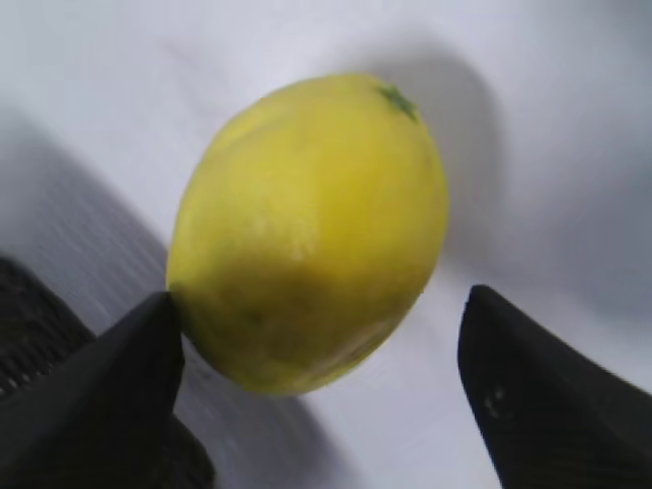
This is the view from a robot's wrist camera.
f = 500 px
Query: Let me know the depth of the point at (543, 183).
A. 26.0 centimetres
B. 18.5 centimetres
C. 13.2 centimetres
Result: C. 13.2 centimetres
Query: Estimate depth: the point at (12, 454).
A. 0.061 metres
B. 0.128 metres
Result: A. 0.061 metres
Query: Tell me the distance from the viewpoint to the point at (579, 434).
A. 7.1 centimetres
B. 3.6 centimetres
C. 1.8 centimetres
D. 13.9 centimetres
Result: A. 7.1 centimetres
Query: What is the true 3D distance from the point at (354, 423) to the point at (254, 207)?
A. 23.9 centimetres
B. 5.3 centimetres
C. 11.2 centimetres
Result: C. 11.2 centimetres
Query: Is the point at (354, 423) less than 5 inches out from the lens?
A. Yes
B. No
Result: B. No
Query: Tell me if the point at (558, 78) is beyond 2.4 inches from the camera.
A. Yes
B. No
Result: A. Yes
